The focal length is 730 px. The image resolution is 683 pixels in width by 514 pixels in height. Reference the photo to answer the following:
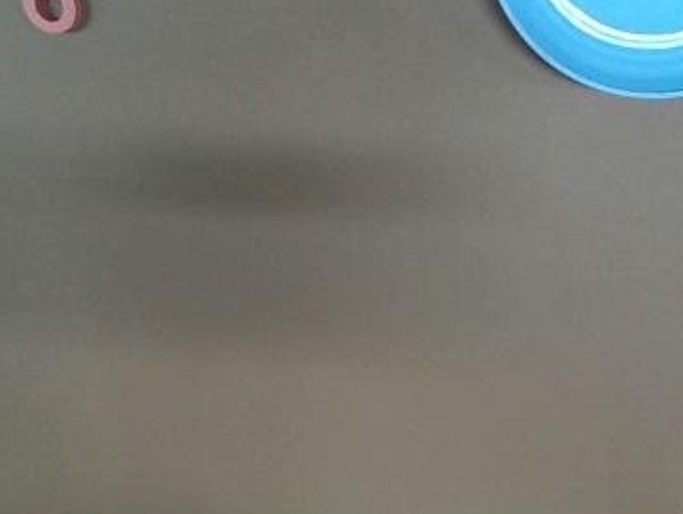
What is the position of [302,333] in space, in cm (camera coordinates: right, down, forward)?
(-2.8, 5.6, 53.1)

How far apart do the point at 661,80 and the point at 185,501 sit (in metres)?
0.494

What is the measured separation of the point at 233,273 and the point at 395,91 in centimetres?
17.1

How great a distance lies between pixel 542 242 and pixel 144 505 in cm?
41.3

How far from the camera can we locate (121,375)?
576mm

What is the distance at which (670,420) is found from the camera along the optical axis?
0.511 metres

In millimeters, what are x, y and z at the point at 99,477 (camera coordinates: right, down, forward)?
(-207, 189, 630)

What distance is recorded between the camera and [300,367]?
0.544 m

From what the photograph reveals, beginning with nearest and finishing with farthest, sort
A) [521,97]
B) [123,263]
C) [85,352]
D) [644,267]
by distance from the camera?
[521,97] → [644,267] → [123,263] → [85,352]

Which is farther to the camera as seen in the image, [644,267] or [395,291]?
[395,291]

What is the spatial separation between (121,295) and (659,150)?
1.246 ft

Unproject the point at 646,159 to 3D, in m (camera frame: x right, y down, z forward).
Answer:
(0.185, -0.059, 0.435)

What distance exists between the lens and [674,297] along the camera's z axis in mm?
470

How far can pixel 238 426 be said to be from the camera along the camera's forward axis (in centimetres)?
57.9

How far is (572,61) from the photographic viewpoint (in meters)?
0.401

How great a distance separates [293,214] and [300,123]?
0.203 feet

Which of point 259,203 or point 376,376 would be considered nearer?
point 259,203

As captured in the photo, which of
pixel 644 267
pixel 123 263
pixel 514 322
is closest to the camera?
pixel 644 267

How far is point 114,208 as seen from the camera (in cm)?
51.2

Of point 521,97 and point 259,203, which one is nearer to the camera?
point 521,97

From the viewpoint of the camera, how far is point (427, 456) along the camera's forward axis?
0.562 meters

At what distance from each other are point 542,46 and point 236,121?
192mm

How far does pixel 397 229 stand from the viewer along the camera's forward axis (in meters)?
0.483
